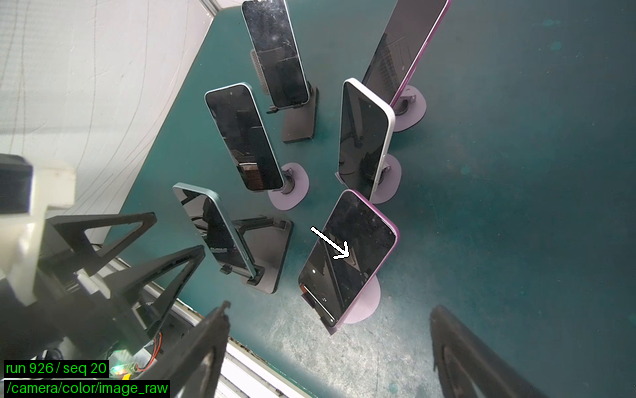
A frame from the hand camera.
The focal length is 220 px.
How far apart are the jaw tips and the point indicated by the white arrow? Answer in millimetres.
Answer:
approx. 137 millimetres
